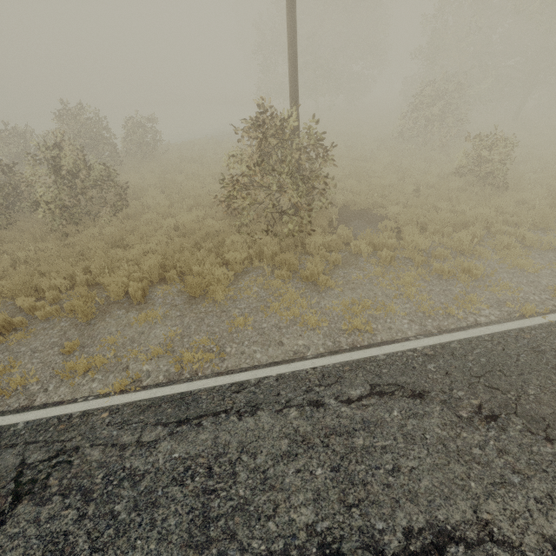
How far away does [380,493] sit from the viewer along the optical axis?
319cm

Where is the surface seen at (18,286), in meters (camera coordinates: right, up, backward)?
(-6.39, -0.20, -6.85)

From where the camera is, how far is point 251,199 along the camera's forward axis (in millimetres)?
7934

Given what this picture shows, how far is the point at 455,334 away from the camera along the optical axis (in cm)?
506

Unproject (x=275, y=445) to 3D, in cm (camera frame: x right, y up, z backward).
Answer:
(-3, -223, -371)

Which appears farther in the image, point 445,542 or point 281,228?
point 281,228

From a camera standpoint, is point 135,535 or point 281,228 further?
point 281,228

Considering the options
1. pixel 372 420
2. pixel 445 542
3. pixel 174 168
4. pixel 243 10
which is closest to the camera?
pixel 445 542

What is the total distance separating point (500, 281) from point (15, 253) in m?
13.9

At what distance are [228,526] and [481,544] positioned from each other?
261cm

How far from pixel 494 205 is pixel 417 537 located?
9.47 metres

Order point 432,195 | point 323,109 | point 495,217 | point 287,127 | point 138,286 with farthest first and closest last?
point 323,109 > point 432,195 > point 495,217 > point 287,127 > point 138,286

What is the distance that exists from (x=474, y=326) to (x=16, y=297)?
10245 mm

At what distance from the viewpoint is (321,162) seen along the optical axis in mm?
8047

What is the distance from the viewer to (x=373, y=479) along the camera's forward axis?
3.32m

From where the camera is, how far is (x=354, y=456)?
3.53 m

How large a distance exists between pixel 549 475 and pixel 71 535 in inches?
215

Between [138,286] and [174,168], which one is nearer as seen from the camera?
[138,286]

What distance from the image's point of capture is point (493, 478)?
10.6ft

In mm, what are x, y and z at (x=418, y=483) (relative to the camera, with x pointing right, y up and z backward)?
(1638, -2399, -3246)

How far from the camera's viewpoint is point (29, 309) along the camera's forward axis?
647 centimetres

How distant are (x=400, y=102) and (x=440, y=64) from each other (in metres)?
4.77

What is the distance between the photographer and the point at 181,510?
3209 millimetres
